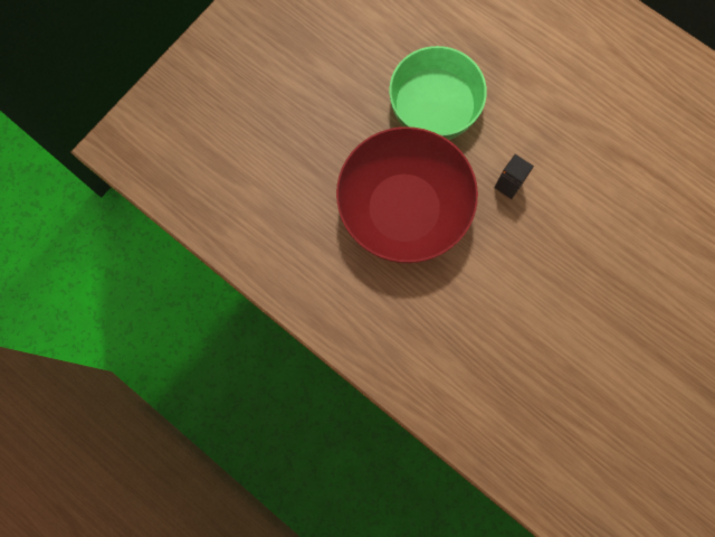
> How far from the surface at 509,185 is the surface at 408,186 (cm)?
10.0 centimetres
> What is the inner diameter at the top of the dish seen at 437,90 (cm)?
9.2 centimetres
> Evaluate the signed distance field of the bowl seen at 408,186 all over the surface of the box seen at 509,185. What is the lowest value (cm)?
2.6 centimetres
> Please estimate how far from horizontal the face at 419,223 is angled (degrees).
0 degrees
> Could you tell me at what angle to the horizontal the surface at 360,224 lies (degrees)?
45 degrees
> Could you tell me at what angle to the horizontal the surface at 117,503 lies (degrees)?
90 degrees
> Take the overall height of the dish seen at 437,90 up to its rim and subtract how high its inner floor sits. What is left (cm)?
3.1 centimetres
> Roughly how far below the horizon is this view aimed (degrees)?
77 degrees
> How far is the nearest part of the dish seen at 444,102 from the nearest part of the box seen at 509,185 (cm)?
5.3 centimetres
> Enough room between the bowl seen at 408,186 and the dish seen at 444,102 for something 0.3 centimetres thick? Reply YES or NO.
YES
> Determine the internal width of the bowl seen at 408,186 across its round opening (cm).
12.8 centimetres
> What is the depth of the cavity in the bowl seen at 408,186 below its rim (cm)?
4.5 centimetres
